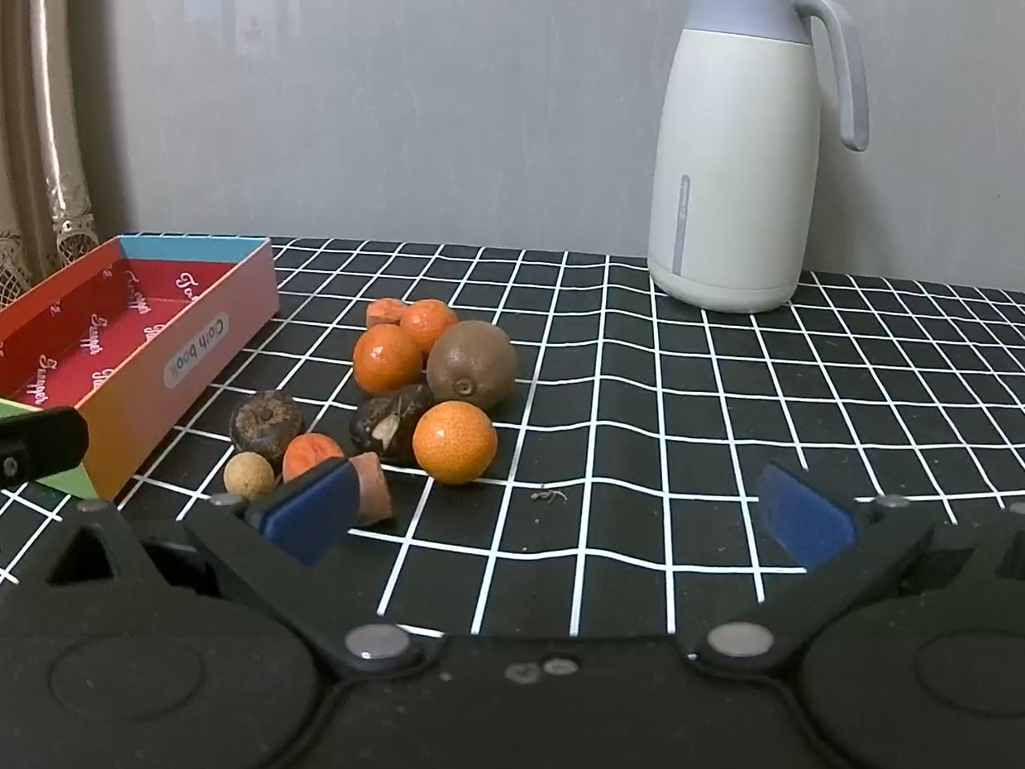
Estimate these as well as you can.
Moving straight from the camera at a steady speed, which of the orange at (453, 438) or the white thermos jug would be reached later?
The white thermos jug
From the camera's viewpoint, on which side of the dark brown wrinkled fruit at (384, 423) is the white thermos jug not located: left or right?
Left
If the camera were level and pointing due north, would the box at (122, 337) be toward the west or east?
West
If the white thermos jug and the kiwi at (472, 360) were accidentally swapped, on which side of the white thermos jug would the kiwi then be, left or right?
Right
